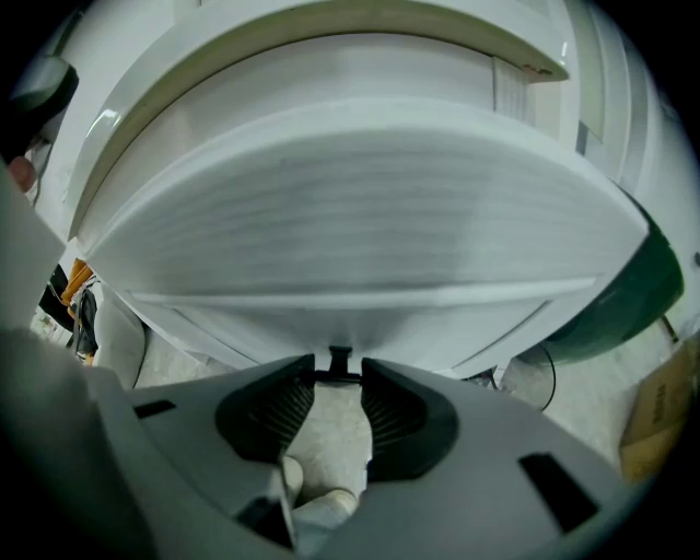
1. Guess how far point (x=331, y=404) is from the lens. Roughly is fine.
Looking through the camera, point (x=331, y=404) is about 497 millimetres away.
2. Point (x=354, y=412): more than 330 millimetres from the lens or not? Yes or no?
Yes.
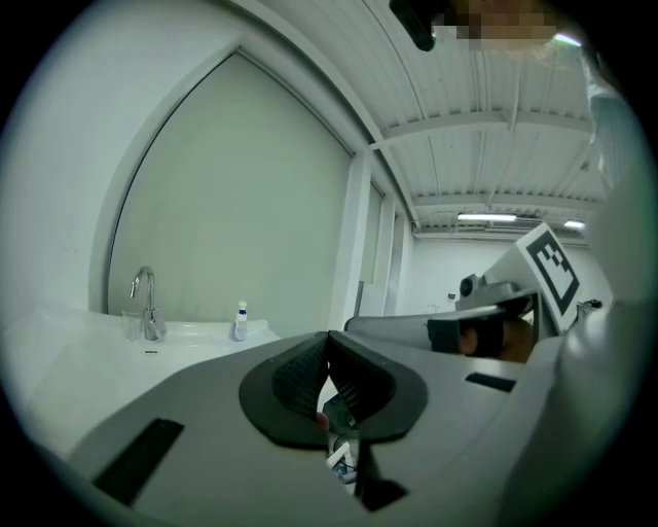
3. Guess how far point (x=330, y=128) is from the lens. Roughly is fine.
Looking through the camera, point (x=330, y=128) is about 1223 millimetres away.
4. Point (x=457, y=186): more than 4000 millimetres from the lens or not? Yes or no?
No.
